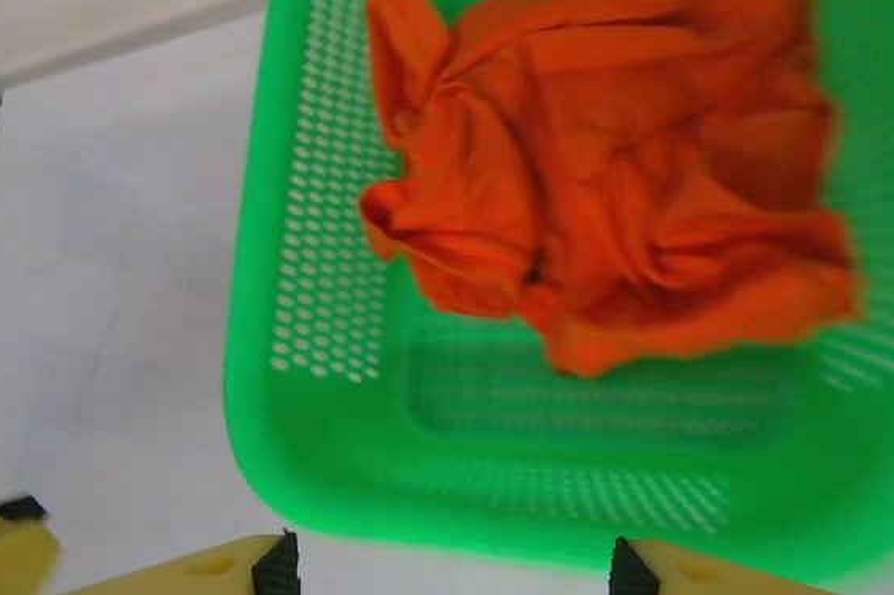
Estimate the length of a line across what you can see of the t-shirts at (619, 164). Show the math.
Actual span ≈ 19.7 cm
Endpoints: (372, 183), (834, 148)
Span in the image = √((834 − 372)² + (183 − 148)²) = 463 px
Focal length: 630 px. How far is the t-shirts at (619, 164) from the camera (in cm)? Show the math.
Distance = focal length × actual span ÷ span in the image = 630 × 19.7 ÷ 463 = 26.8 cm
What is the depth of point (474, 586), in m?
0.305
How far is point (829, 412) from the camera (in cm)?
23.1
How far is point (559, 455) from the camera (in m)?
0.298
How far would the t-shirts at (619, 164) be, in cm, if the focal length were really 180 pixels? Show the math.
Distance = focal length × actual span ÷ span in the image = 180 × 19.7 ÷ 463 = 7.7 cm
